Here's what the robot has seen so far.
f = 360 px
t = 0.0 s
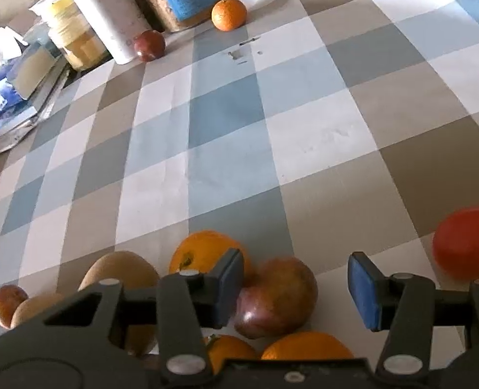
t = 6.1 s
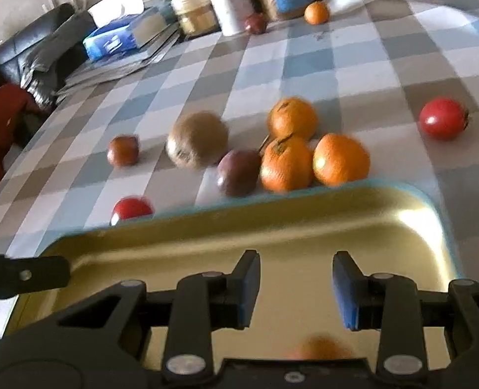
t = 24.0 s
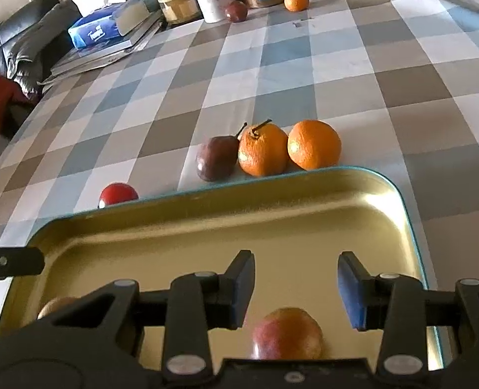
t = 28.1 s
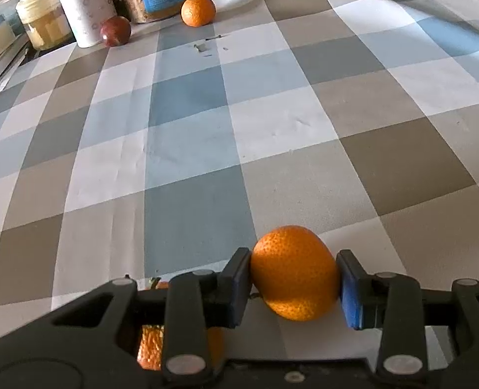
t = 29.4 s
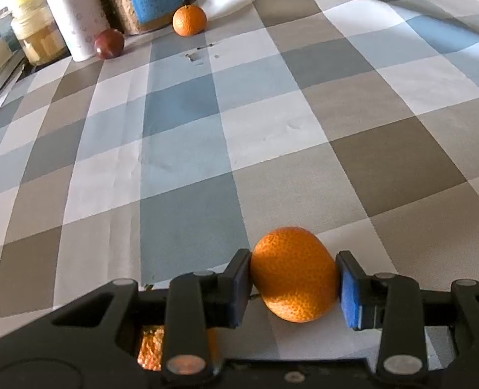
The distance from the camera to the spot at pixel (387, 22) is 30.3 cm.
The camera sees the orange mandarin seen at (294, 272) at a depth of 12.1 cm.
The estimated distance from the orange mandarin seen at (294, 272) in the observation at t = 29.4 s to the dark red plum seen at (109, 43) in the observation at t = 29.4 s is 36.1 cm.
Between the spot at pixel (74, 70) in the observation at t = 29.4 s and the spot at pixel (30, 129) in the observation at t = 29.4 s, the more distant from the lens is the spot at pixel (74, 70) in the observation at t = 29.4 s.
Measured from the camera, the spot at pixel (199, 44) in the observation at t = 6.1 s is 60.8 cm away.
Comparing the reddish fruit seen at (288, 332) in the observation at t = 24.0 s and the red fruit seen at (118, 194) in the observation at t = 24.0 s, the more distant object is the red fruit.
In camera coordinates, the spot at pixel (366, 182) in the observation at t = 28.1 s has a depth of 19.5 cm.
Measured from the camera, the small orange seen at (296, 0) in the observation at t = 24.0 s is 49.5 cm away.
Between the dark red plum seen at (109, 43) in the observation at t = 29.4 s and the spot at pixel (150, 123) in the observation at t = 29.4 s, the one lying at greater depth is the dark red plum seen at (109, 43) in the observation at t = 29.4 s.
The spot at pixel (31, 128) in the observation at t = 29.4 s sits 34.5 cm from the camera.
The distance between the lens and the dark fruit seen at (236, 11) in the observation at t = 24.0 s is 53.0 cm.
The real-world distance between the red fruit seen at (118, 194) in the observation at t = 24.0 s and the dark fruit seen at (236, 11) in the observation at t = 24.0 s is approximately 37.7 cm.
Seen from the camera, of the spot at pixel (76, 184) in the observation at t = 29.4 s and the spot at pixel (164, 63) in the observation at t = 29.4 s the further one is the spot at pixel (164, 63) in the observation at t = 29.4 s.
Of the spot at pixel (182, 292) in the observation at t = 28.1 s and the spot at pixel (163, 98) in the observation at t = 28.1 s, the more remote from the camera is the spot at pixel (163, 98) in the observation at t = 28.1 s.
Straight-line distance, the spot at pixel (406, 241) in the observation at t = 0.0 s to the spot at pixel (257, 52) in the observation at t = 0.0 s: 22.4 cm.
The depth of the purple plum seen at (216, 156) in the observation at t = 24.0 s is 29.0 cm.
